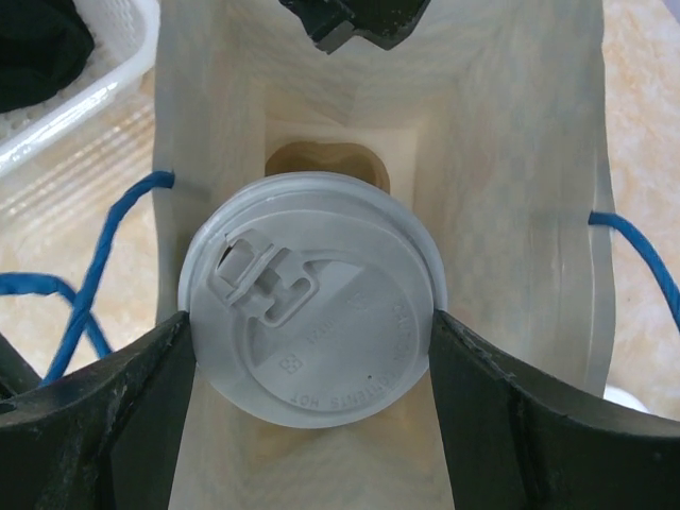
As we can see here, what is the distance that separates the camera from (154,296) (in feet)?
1.326

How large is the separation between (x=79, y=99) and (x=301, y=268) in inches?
9.85

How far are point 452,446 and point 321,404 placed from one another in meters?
0.044

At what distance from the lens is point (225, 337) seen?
13.8 cm

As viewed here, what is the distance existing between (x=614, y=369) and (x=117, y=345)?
48.2 centimetres

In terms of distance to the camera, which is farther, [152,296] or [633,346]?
[633,346]

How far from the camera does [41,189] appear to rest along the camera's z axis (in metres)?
0.391

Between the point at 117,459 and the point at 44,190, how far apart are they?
15.30 inches

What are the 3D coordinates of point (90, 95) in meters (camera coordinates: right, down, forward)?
(-0.166, -0.106, 0.299)

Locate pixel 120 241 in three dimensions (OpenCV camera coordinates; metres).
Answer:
(-0.195, -0.012, 0.400)

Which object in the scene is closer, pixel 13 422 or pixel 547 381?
pixel 13 422

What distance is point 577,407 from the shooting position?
0.077 m

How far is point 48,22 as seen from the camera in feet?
1.077

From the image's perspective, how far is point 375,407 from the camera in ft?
0.485

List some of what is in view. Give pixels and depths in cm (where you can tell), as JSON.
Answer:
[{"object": "takeout cup", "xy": [324, 266], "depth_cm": 14.0}, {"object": "brown cardboard insert", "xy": [324, 159]}]

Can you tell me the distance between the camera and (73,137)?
1.298ft

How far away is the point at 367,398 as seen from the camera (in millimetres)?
148

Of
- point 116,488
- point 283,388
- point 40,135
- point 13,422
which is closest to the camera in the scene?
point 13,422
